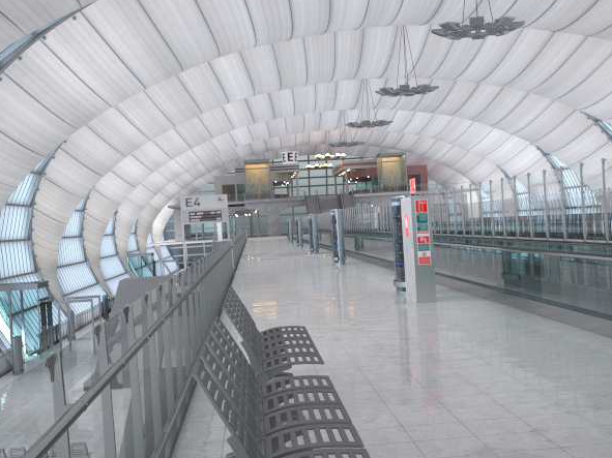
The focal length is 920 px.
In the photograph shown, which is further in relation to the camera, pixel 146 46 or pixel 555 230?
pixel 146 46

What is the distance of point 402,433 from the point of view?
20.5 ft

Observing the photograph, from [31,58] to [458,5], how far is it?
68.4ft

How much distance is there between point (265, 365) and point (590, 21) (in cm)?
4495

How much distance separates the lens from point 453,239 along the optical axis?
24.0 metres

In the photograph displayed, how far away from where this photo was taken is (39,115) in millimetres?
43625

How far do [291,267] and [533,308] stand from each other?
61.7 ft

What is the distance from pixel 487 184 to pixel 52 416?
61.6 ft

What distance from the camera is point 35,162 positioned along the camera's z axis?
46979 mm

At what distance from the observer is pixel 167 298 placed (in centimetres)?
762

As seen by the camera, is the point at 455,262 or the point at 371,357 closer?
the point at 371,357

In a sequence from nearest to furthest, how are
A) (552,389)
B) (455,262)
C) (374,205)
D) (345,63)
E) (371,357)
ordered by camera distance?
(552,389)
(371,357)
(455,262)
(374,205)
(345,63)

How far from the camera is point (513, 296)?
13837mm

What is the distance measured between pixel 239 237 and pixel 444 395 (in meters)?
44.5

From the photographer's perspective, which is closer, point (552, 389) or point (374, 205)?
point (552, 389)

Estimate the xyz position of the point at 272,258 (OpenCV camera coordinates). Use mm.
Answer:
(-1424, 1301, 39953)

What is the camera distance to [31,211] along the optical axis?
201 feet

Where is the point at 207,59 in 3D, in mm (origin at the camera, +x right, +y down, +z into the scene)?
(-5125, -8877, 48140)

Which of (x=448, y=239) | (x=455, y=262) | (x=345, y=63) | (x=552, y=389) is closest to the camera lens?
(x=552, y=389)

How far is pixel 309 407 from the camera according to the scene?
16.4 feet

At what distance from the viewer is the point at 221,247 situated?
20.7 m

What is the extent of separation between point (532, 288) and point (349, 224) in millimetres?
38700

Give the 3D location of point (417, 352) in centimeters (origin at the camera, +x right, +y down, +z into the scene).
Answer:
(122, 134, 994)
